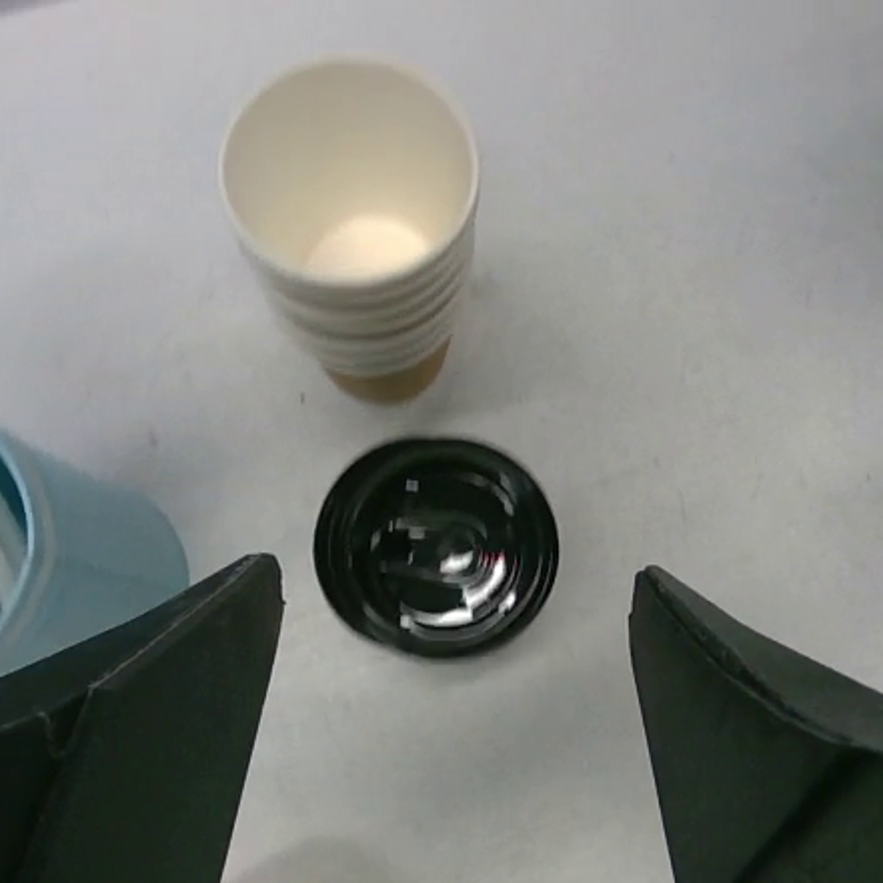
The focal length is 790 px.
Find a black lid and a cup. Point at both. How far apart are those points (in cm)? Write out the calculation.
Black lid: pixel (435, 539), depth ≈ 32.3 cm
Cup: pixel (351, 159), depth ≈ 29.2 cm
Offset in the image plane ≈ 14.7 cm
Depth offset = 32.3 − 29.2 = 3.1 cm
Distance = √(offset in the image plane² + depth offset²) = √(14.7² + 3.1²) = 15.0 cm
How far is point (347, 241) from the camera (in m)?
0.311
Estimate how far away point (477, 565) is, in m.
0.319
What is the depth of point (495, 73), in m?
0.467
